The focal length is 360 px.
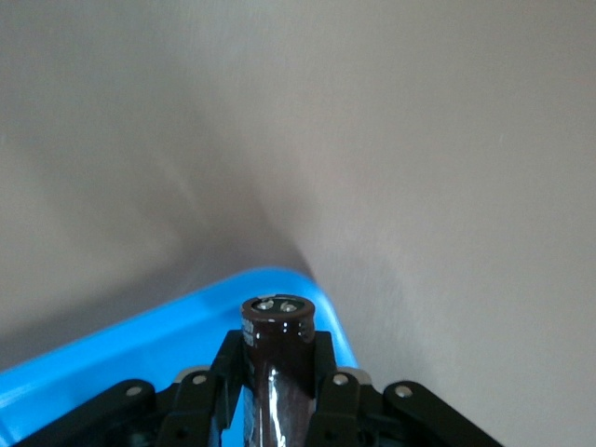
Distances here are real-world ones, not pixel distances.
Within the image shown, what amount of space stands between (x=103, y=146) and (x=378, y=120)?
5.87 inches

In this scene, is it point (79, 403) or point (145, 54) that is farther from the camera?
point (79, 403)

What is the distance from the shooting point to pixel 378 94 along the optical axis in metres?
0.20

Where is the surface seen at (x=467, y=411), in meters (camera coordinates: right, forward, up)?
(0.112, 0.241, -0.124)

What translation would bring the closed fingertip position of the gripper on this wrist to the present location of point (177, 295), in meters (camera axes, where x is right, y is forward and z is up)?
(-0.062, 0.046, 0.022)

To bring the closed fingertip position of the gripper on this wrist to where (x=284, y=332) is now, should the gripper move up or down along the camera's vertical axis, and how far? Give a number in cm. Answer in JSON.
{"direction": "up", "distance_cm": 2.5}

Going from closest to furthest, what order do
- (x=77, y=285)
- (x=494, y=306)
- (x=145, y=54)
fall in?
(x=145, y=54), (x=77, y=285), (x=494, y=306)

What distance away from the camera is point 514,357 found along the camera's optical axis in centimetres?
23.5

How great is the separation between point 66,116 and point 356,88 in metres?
0.15

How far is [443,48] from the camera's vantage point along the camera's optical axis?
19.3 centimetres

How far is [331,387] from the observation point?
0.11 meters

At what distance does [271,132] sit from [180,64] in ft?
0.19

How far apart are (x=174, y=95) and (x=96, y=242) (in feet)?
0.30

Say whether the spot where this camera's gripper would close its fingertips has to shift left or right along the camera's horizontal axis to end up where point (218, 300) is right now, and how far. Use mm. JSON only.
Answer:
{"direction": "left", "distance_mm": 31}

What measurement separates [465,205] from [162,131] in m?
0.18

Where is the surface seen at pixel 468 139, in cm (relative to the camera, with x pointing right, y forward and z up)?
(9.5, 20.4, 5.0)

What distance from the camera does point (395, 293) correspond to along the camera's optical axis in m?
0.22

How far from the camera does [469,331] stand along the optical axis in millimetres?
228

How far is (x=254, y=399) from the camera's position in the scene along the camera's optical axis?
0.13 m

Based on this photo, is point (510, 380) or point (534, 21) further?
point (510, 380)

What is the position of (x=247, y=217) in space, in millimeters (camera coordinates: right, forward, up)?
(-30, 204, 6)

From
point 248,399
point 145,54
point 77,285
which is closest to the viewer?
point 248,399

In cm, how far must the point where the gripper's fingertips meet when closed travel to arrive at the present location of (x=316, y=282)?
6.2

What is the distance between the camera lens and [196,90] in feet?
0.62

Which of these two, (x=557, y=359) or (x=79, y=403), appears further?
(x=557, y=359)

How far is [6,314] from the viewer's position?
0.21 meters

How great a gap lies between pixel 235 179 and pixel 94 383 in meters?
0.14
